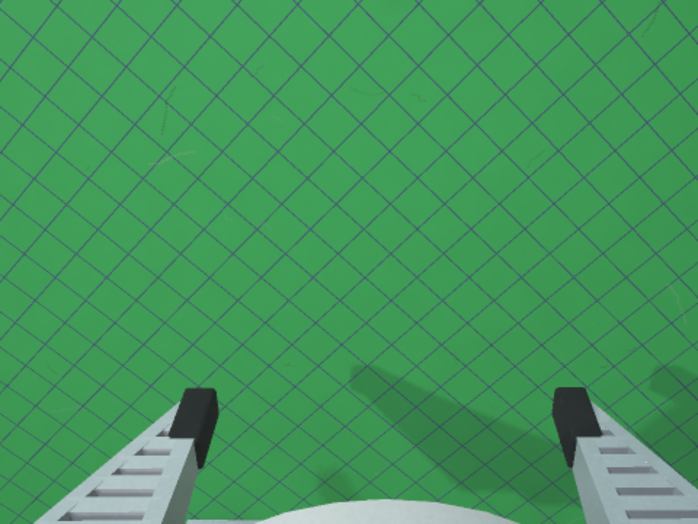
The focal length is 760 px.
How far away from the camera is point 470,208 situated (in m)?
0.172

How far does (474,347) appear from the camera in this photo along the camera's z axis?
0.187 metres

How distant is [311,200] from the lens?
0.570 feet

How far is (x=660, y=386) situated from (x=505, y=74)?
9.0 centimetres

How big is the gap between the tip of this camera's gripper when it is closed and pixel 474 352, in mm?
40

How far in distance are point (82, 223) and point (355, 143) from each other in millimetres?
67

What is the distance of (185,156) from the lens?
0.171 m

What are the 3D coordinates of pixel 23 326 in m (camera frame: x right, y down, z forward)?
(-0.080, 0.016, 0.193)

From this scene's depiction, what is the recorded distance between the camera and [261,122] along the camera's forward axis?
0.548ft

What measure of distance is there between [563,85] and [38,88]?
0.112 m

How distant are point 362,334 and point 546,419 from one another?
0.176ft

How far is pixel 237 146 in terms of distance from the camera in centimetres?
17.0

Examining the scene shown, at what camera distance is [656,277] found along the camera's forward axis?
6.92 inches

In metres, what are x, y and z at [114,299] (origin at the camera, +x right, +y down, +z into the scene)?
(-0.057, 0.009, 0.188)

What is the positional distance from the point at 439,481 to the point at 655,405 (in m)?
0.060

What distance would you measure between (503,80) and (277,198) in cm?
5.7

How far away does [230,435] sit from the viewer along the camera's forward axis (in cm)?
20.3

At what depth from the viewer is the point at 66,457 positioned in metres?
0.210

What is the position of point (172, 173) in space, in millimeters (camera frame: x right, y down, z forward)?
(-40, -20, 173)
